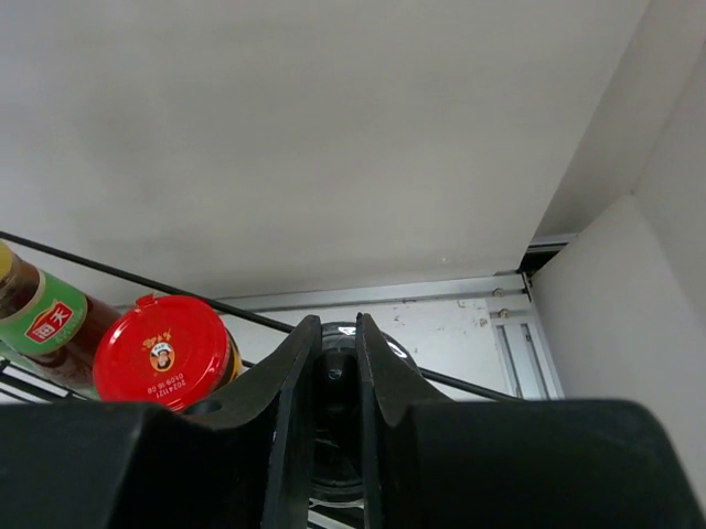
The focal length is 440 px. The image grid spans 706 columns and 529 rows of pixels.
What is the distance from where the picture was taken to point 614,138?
1.283 ft

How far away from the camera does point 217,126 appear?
35.3cm

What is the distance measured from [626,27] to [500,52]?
0.089 m

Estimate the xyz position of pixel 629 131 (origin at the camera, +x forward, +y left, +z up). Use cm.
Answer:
(38.5, -24.5, 12.2)

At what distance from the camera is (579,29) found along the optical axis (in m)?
0.307

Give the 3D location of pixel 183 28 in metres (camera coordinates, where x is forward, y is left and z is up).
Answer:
(0.287, 0.114, 0.159)

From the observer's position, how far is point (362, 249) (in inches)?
19.82

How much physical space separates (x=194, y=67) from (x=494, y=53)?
218 millimetres

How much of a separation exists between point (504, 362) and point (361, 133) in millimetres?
312

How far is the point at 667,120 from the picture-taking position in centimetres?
37.5

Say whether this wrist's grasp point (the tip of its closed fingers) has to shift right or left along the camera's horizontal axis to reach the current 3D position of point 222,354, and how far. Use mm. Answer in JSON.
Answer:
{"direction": "left", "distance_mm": 60}

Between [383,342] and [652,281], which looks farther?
[652,281]

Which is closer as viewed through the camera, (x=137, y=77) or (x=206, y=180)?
(x=137, y=77)

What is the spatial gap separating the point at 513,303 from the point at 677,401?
210mm

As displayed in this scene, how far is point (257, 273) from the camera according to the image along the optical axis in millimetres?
526

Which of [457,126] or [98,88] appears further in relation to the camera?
[457,126]

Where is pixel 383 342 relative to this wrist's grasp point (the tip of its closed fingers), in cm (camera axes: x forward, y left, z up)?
(-3.5, -1.3, 0.0)

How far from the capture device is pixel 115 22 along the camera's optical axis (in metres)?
0.281

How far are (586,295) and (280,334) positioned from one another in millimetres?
359

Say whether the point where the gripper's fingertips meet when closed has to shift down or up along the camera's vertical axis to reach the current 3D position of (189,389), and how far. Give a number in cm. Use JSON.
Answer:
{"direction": "down", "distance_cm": 3.8}

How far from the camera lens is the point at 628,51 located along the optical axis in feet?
1.062

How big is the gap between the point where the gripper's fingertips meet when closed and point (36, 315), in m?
0.161

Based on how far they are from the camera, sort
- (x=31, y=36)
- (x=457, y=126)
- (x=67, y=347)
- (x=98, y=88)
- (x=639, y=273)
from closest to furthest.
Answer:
(x=67, y=347) < (x=31, y=36) < (x=98, y=88) < (x=457, y=126) < (x=639, y=273)

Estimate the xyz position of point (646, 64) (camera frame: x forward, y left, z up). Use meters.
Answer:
(0.333, -0.226, 0.157)

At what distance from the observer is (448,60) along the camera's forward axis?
320 millimetres

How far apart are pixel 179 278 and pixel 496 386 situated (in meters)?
0.391

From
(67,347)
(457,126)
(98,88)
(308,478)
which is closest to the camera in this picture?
(308,478)
